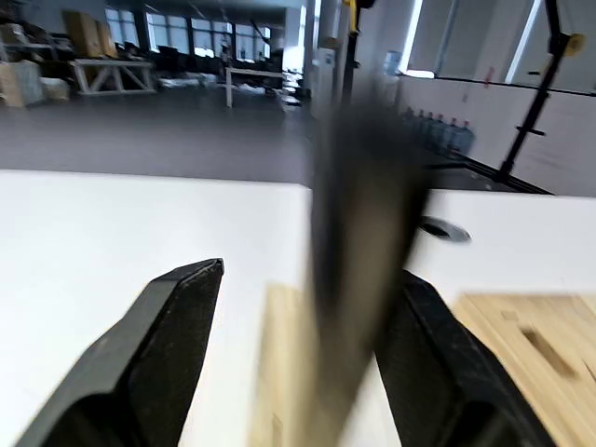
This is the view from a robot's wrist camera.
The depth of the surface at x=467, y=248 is 31.0 centimeters.
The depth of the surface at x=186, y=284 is 7.3 centimeters.
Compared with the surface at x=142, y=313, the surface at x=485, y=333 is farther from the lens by 11.3 centimeters.
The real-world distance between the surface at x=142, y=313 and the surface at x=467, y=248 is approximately 33.1 centimeters.
